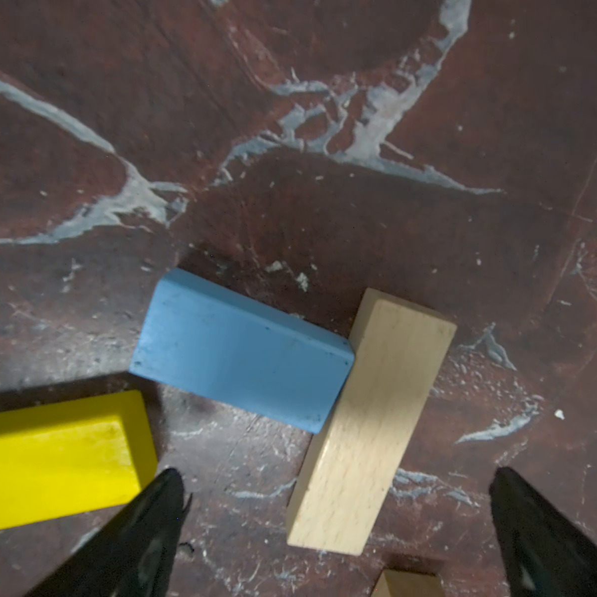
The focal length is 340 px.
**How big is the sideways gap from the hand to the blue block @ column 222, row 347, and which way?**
Left 3.4 centimeters.

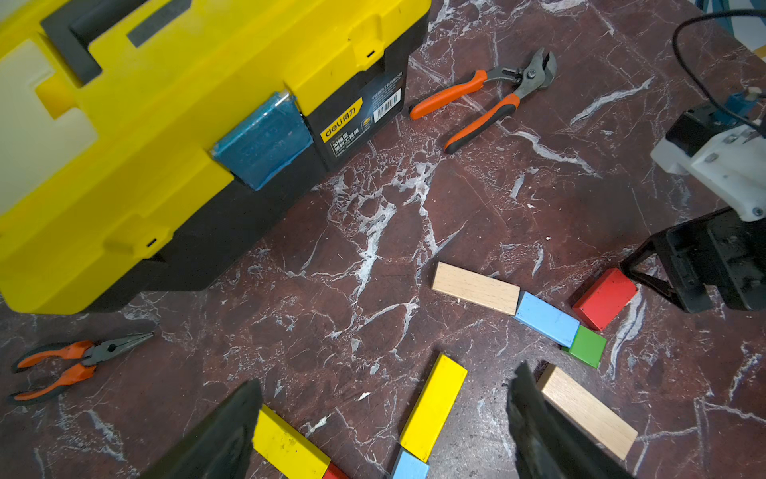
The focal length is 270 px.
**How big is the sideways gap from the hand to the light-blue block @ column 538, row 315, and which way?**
Right 16.4 centimeters.

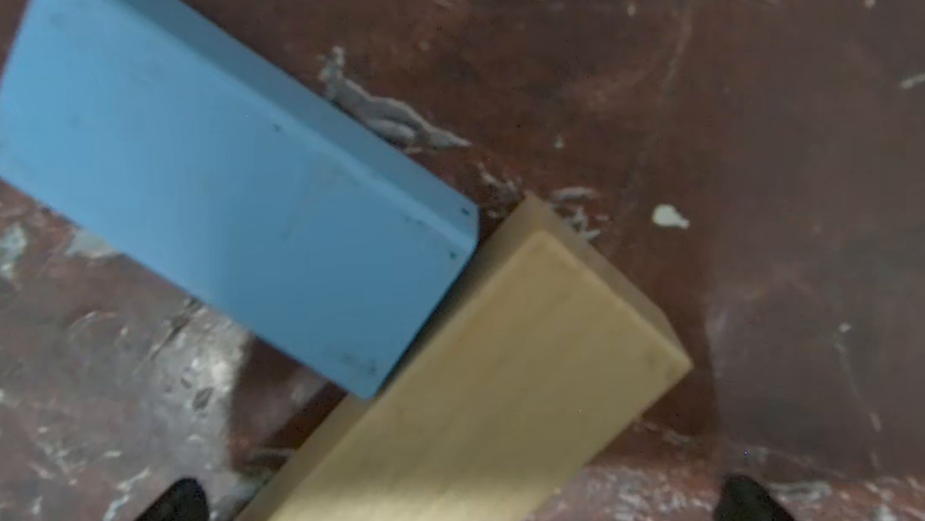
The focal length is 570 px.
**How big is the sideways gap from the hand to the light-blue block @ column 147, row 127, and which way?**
Left 4.0 centimeters.

